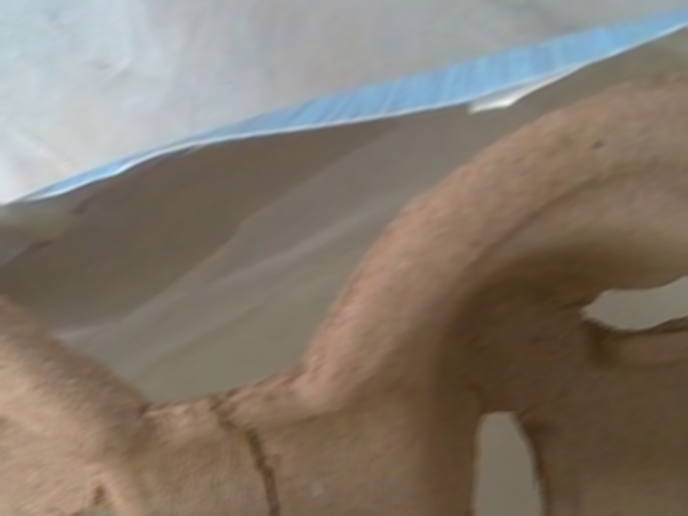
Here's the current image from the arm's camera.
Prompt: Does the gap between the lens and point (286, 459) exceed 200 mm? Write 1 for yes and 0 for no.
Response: 0

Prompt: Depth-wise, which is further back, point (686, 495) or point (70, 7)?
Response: Point (70, 7) is further.

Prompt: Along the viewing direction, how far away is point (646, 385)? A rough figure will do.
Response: About 109 mm.

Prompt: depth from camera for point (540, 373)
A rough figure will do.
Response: 109 mm or so.

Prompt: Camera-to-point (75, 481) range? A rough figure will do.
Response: Roughly 105 mm.

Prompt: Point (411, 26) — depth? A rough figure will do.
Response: It's roughly 362 mm from the lens.

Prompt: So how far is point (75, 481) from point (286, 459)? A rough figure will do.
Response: They're about 43 mm apart.

